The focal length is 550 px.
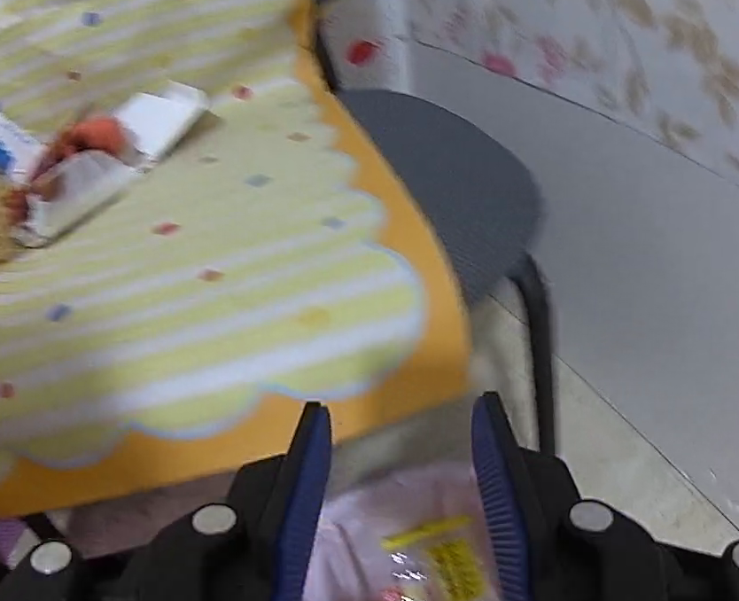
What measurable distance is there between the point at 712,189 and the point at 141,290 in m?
0.482

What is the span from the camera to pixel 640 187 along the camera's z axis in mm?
520

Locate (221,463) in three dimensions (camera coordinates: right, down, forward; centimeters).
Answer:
(-7.6, 8.3, 26.4)

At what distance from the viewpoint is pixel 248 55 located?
1.728 feet

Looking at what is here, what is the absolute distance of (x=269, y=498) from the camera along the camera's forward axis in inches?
3.42

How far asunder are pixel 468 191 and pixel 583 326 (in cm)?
46.5

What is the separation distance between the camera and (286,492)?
87mm

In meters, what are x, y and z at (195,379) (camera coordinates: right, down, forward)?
(-0.087, 0.039, 0.261)

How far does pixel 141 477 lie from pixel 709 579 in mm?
262

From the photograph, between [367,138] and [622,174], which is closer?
[367,138]

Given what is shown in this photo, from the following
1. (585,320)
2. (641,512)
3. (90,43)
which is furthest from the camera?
(585,320)

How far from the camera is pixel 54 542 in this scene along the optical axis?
2.70 inches

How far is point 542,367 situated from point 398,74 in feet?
2.185

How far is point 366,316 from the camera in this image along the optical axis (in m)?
0.273

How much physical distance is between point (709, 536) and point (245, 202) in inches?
26.06

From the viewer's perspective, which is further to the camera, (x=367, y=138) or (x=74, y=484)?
(x=367, y=138)

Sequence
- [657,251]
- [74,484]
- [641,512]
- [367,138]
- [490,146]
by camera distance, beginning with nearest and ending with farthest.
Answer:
[74,484], [490,146], [367,138], [657,251], [641,512]

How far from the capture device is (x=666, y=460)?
64.3cm

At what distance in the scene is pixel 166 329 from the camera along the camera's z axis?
0.279 metres

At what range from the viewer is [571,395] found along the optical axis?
76.2 cm

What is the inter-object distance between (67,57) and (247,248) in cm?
34.2

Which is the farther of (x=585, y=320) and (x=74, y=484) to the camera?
(x=585, y=320)

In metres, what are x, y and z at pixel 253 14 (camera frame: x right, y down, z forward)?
(-0.121, -0.289, 0.495)
